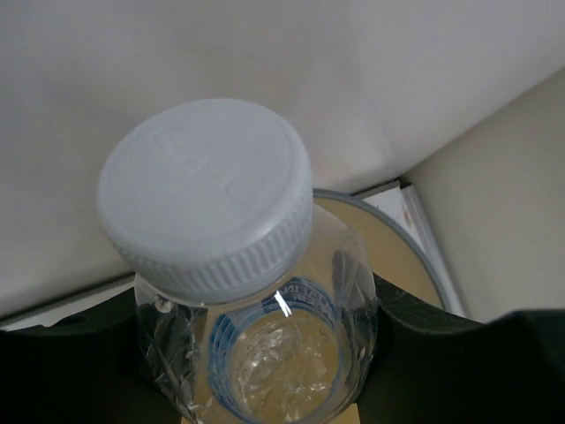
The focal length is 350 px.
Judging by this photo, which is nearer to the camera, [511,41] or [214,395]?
[214,395]

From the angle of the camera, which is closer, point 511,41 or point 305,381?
point 305,381

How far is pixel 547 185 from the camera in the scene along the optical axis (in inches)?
17.27

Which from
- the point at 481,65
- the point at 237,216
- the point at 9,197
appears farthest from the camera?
the point at 481,65

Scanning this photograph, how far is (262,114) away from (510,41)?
0.265 m

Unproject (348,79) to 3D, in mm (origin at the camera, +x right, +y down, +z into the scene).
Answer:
(36, -79, 198)

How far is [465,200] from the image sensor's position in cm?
55.0

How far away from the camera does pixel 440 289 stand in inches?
11.00

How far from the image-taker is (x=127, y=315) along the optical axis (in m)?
0.079

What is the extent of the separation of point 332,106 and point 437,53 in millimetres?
72

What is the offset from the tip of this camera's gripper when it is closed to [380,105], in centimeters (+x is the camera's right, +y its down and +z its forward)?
(7.6, -9.9, 10.5)

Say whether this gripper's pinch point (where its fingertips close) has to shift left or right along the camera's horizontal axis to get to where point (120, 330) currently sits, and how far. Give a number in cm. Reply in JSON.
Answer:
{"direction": "left", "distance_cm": 2.7}

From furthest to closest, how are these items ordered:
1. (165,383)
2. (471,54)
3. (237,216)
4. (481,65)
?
(481,65) → (471,54) → (165,383) → (237,216)

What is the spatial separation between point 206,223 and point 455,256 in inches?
24.58

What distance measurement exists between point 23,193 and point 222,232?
16.4 centimetres

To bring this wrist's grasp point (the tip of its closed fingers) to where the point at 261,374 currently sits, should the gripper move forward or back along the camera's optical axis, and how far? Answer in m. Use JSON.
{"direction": "back", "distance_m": 0.071}

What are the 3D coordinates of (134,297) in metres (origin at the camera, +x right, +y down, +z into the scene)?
(-0.039, 0.021, 0.090)

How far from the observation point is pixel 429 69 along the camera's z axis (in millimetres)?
232

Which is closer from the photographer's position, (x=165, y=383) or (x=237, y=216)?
(x=237, y=216)

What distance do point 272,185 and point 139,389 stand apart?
0.183 ft

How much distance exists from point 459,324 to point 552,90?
18.54 inches

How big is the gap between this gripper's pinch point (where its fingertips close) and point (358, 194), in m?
0.447

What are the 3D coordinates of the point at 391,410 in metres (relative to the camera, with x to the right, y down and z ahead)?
(0.023, 0.041, 0.073)

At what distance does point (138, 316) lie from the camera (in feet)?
0.264

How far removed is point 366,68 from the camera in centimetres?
19.3

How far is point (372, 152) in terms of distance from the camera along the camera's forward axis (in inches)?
14.80

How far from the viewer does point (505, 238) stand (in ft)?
1.669
